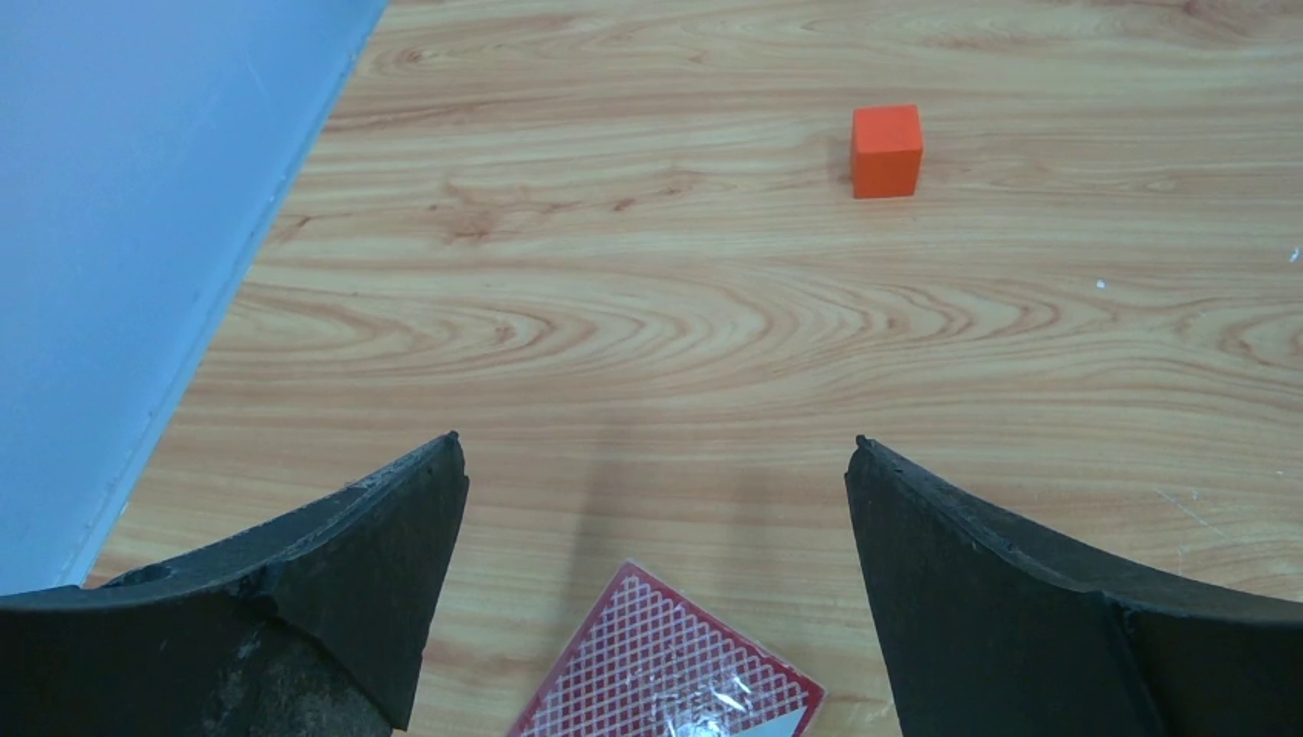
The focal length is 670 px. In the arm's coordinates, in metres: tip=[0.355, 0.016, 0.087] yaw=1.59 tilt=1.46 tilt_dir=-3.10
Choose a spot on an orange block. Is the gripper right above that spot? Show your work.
Orange block: at (884, 126)
Where the gripper would land: (699, 552)
Gap right in the picture: about 0.079 m
Gap up in the picture: about 0.153 m
Picture right, in the arm's axes = (cos(yaw), sin(yaw)) = (cos(1.59), sin(1.59)) = (-0.019, 1.000)
Picture up, in the arm's axes = (-sin(yaw), cos(yaw)) = (-1.000, -0.019)
Move = gap right * picture right + gap up * picture up = 0.079 * (-0.019, 1.000) + 0.153 * (-1.000, -0.019) = (-0.155, 0.076) m
Goal = tip + move = (0.355, 0.016) + (-0.155, 0.076) = (0.200, 0.092) m
Distance to move = sqrt((-0.155)^2 + 0.076^2) = 0.173 m
Lined up (within 0.02 m)? 0.173 >= 0.02, so no
